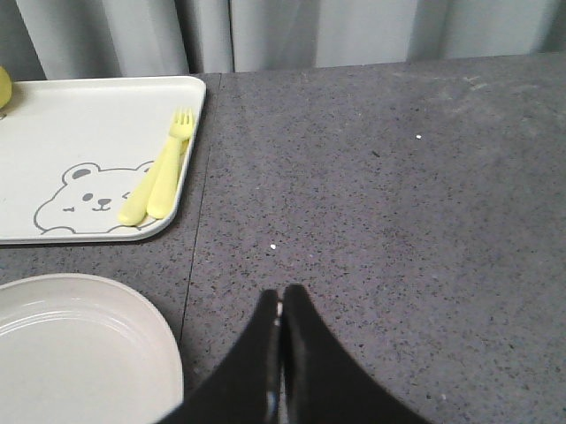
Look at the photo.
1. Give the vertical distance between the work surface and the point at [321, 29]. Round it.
4 centimeters.
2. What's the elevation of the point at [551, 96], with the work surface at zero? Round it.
0 centimeters.
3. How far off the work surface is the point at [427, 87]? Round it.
0 centimeters.
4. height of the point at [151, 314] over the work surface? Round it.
3 centimeters.
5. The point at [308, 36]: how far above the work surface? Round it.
3 centimeters.
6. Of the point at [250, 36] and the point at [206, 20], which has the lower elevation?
The point at [250, 36].
